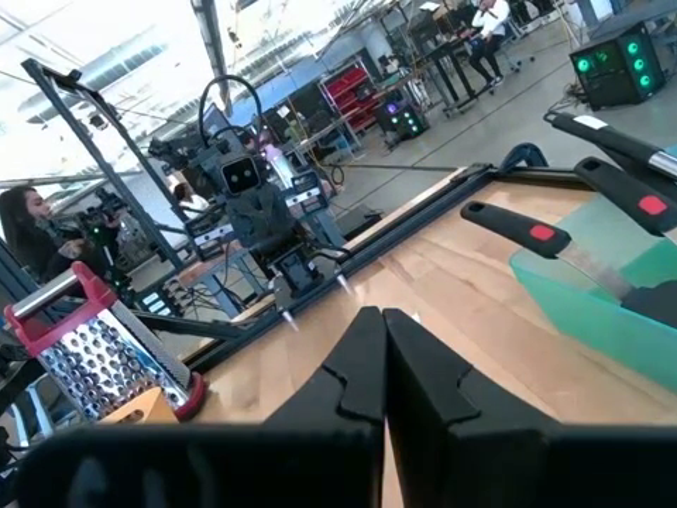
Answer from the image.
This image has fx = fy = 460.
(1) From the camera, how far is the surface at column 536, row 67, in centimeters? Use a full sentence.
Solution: The surface at column 536, row 67 lies at roughly 478.9cm from the camera.
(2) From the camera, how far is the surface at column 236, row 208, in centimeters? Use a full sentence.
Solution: The surface at column 236, row 208 lies at roughly 57.7cm from the camera.
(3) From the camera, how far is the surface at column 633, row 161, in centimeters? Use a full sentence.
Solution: The surface at column 633, row 161 lies at roughly 36.9cm from the camera.
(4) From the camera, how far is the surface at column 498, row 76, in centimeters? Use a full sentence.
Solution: The surface at column 498, row 76 lies at roughly 517.7cm from the camera.
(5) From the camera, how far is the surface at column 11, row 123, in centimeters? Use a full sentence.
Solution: The surface at column 11, row 123 lies at roughly 454.8cm from the camera.
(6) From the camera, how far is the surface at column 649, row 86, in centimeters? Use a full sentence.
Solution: The surface at column 649, row 86 lies at roughly 327.4cm from the camera.
